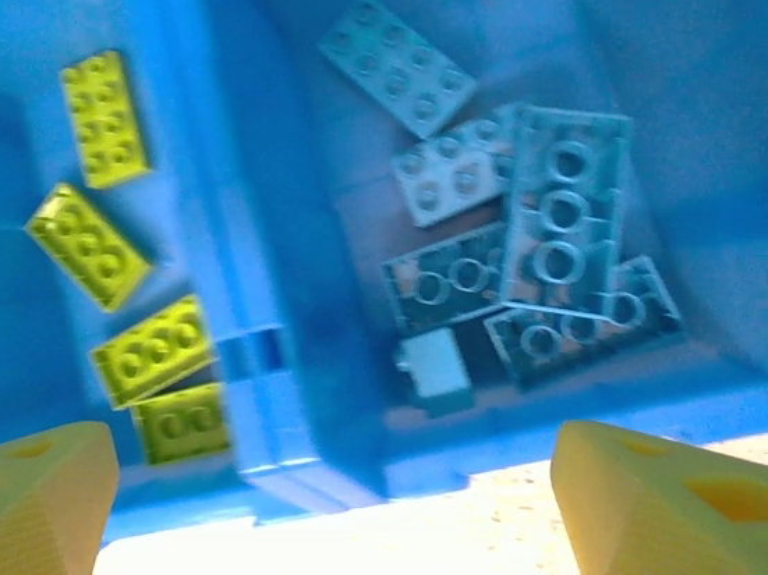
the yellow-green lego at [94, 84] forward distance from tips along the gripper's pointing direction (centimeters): 21
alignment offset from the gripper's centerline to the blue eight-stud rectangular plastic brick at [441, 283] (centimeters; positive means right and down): 5, 4
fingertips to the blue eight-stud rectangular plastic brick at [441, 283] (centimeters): 14
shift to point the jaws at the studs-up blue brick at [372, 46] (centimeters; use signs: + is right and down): 2, -5
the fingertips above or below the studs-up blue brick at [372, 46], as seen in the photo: below
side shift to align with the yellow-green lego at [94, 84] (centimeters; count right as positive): -12
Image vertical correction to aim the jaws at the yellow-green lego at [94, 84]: up
